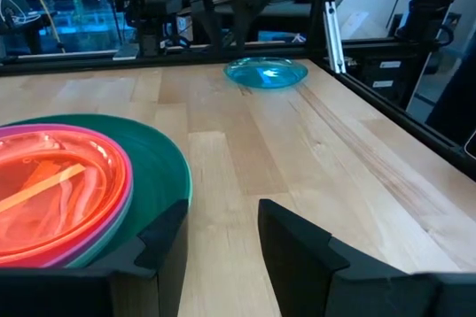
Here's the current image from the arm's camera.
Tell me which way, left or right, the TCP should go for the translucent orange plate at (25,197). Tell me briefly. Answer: left
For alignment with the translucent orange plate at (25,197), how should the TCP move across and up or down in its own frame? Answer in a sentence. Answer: You'd move 15 cm left and 5 cm down.
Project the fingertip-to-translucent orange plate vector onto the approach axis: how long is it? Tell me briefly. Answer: Around 11 cm to go.
